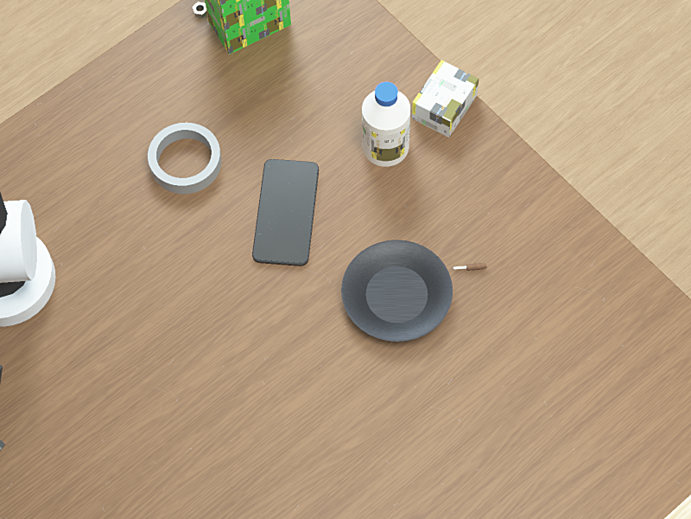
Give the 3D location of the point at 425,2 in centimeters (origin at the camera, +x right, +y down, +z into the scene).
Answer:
(17.3, -55.8, 319.5)

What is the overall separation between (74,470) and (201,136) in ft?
1.611

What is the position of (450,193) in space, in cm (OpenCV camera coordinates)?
(14.3, -9.0, 200.3)

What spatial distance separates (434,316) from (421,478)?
215 mm

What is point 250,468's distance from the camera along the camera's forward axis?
72.44 inches

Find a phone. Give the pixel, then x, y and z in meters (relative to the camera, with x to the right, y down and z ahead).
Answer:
(286,213), at (-0.080, -0.062, 1.985)

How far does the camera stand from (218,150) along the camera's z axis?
2011 millimetres

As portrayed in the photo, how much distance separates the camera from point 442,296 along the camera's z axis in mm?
1922

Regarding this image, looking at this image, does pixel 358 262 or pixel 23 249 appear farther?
pixel 358 262

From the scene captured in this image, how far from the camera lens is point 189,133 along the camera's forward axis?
6.675 feet

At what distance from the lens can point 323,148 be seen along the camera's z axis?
80.19 inches

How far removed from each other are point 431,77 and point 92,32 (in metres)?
1.346

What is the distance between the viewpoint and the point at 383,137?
195.3 centimetres

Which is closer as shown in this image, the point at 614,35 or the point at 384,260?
the point at 384,260

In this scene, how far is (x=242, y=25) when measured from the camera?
81.22 inches

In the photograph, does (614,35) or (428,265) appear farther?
(614,35)

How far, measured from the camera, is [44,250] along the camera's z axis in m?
1.938

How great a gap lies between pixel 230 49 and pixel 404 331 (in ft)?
1.638
